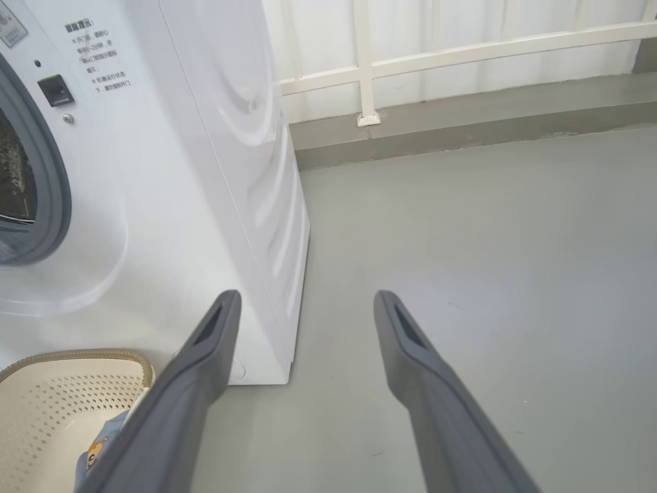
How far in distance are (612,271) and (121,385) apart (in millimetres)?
808

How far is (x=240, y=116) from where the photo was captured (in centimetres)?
37.9

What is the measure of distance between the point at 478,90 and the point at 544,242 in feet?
2.371

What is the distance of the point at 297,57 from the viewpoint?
3.255ft

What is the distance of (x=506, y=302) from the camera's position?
22.98 inches

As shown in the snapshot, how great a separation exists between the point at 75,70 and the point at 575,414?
0.622 metres

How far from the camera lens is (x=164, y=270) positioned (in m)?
0.348

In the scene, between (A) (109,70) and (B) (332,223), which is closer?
(A) (109,70)

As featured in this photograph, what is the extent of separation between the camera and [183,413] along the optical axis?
6.2 cm

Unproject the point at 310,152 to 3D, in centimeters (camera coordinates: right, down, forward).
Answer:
(-5.3, -28.8, 104.2)

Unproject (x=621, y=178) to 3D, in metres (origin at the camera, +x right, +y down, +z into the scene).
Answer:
(0.646, -0.151, 0.790)

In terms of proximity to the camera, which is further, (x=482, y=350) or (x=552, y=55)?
(x=552, y=55)

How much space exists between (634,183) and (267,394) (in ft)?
2.853

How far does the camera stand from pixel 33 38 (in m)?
0.221

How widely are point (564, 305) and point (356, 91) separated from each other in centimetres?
84.1

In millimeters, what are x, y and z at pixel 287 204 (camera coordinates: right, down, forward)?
(-69, -72, 577)

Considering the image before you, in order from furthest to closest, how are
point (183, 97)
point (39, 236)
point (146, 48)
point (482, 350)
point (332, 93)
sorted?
1. point (332, 93)
2. point (482, 350)
3. point (39, 236)
4. point (183, 97)
5. point (146, 48)

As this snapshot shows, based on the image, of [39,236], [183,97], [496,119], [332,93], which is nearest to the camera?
[183,97]

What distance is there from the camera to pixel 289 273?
56.2 centimetres

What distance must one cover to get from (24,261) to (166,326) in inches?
7.29

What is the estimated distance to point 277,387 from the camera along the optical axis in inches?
20.48

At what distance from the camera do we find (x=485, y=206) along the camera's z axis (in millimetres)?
794

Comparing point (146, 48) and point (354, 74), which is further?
point (354, 74)
